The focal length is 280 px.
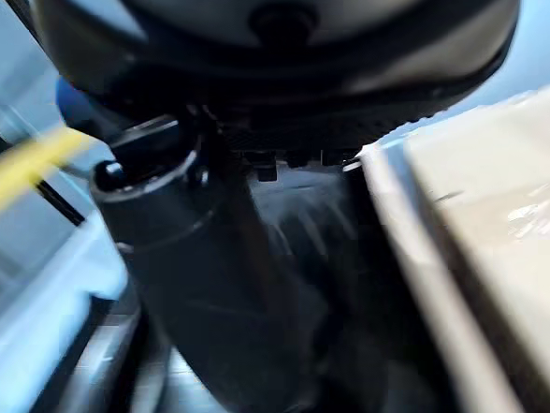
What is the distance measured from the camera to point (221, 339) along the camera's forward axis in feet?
0.239

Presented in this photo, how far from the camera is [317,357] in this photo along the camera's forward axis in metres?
0.110

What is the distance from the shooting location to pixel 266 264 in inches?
2.86

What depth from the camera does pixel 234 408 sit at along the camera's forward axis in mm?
86

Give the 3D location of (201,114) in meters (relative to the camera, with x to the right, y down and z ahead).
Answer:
(-0.015, -0.018, 0.057)

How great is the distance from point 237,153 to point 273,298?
0.130 feet

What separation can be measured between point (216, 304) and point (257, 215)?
0.080 ft

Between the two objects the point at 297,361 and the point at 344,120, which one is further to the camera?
the point at 297,361

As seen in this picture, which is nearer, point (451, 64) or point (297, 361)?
point (451, 64)

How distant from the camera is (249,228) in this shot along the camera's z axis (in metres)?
0.067

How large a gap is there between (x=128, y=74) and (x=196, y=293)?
0.047 meters

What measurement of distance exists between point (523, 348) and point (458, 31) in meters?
0.112

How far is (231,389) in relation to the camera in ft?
0.268

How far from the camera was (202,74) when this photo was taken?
50 mm

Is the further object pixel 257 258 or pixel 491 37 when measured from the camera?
pixel 257 258

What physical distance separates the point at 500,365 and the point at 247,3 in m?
0.134

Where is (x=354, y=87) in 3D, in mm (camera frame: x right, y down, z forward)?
(14, -21, 51)

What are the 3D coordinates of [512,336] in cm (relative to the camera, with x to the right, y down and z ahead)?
(8.8, 4.8, 10.4)

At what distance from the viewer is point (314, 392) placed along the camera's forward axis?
9.5 centimetres

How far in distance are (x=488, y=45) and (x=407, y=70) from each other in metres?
0.014

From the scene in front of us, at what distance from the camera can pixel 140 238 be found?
0.187 ft
